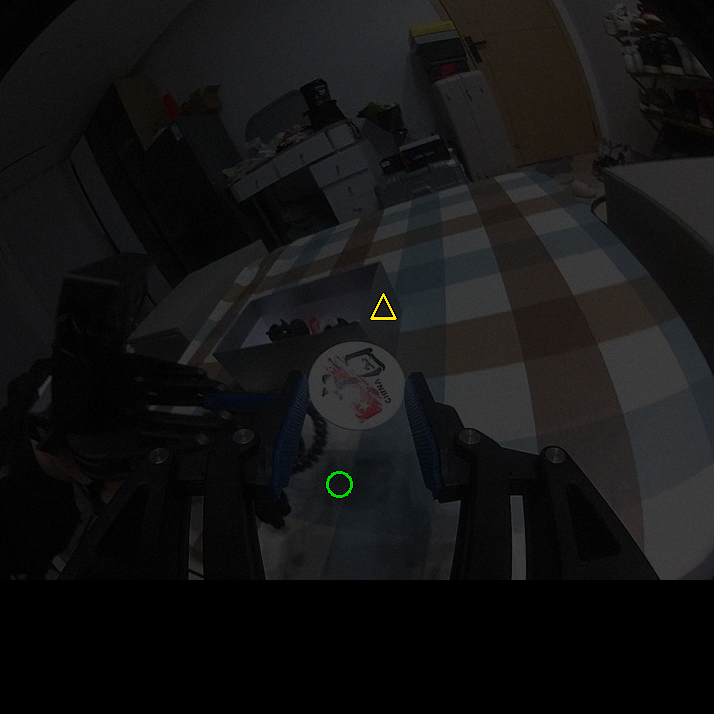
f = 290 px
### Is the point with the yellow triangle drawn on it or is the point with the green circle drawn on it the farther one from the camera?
point with the yellow triangle drawn on it

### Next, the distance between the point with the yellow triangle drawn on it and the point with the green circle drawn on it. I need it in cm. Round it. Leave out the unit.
16

